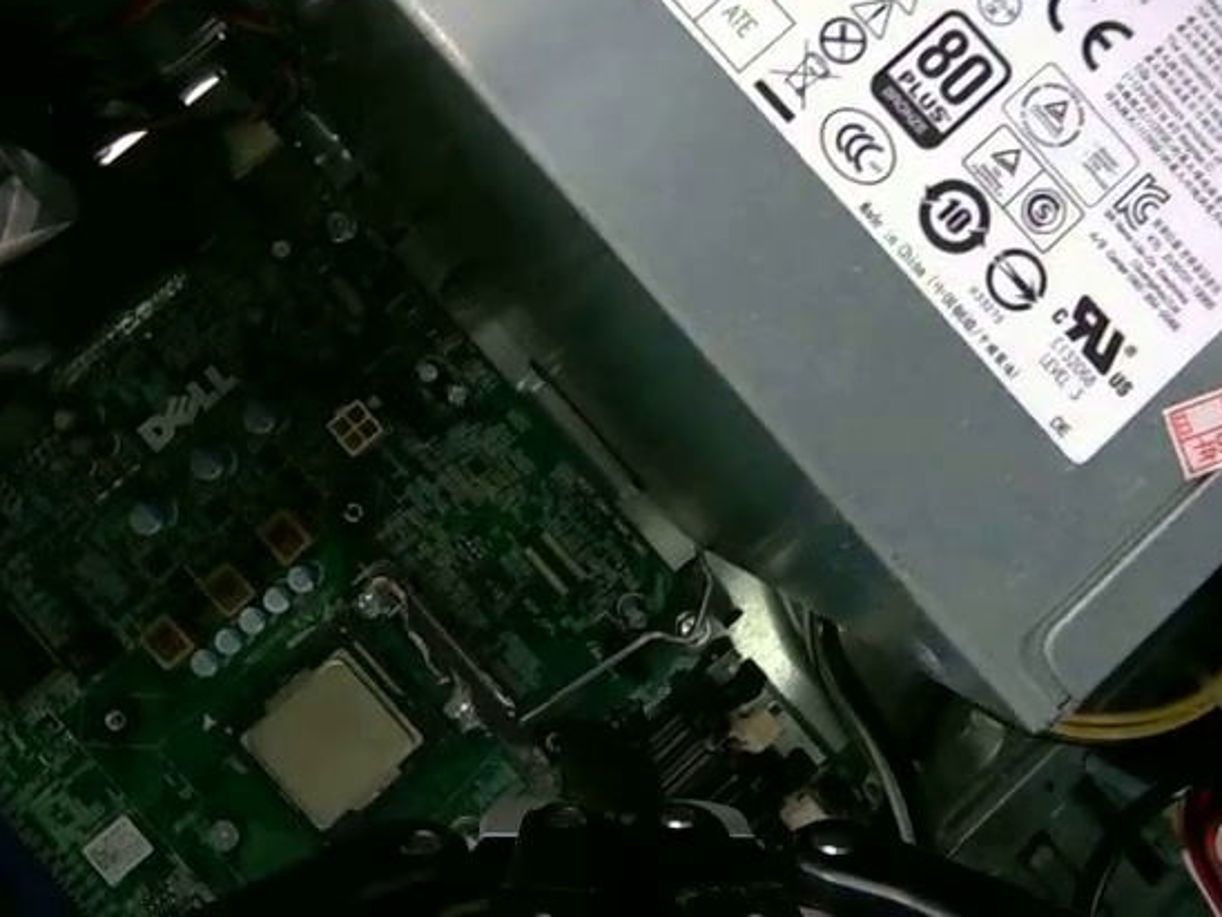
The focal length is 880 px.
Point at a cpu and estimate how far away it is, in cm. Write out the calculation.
Position in the image: (331, 737)
Opposite edges: (287, 685), (378, 796)
Size in the image = √((378 - 287)² + (796 - 685)²) = 144 px
Actual size ≈ 3.4 cm
Depth = focal length × actual size / size in the image = 880 × 3.4 / 144 = 20.8 cm
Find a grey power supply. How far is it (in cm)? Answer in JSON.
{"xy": [841, 139], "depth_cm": 8.2}
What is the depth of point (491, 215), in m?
0.122
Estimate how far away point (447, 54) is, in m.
0.081
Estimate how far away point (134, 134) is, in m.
0.176
